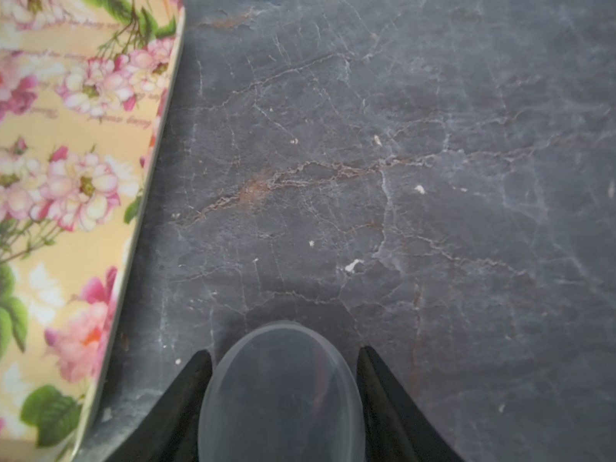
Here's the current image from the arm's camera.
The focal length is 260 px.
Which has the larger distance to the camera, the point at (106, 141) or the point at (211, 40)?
The point at (211, 40) is further.
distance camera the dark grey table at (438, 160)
Approximately 13.0cm.
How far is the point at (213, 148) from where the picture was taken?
12.4cm.
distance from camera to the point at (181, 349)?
Approximately 10.2cm.
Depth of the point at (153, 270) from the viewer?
Close to 10.8cm.
